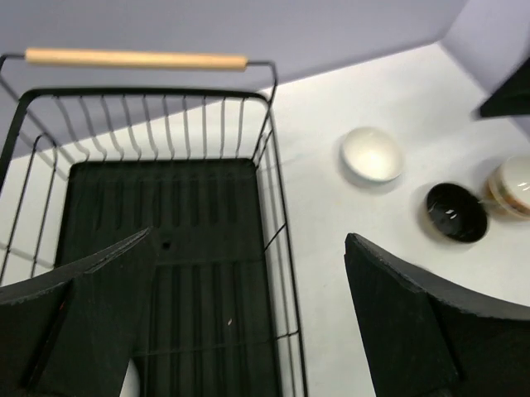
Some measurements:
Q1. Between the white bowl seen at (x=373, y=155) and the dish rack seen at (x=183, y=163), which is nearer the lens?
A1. dish rack

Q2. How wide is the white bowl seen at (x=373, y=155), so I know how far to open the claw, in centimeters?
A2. 12.4

